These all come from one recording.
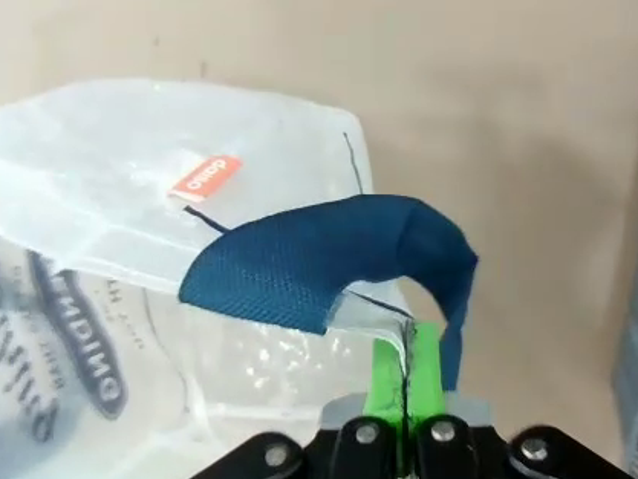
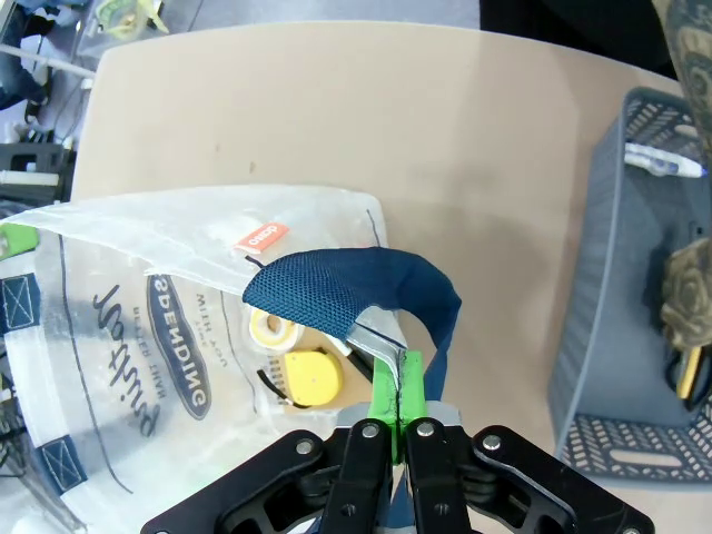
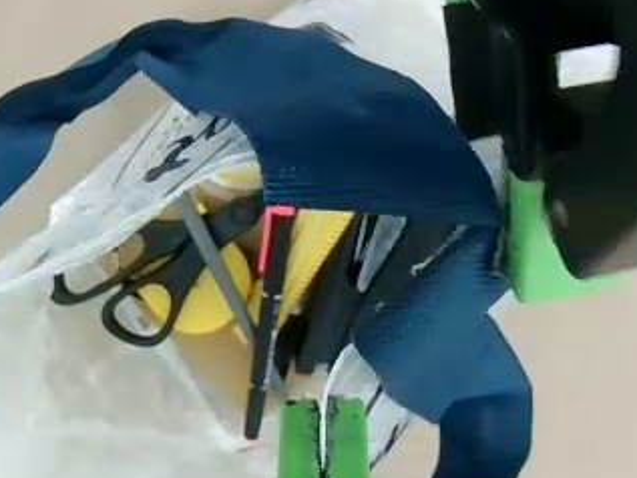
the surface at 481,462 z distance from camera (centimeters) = 15.5
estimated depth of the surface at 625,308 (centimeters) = 29.4
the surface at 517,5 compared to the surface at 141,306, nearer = surface at 517,5
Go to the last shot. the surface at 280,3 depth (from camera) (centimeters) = 28.6
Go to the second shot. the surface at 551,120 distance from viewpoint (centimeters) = 26.2
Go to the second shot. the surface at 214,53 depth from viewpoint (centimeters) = 35.8
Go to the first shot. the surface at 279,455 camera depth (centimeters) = 9.6
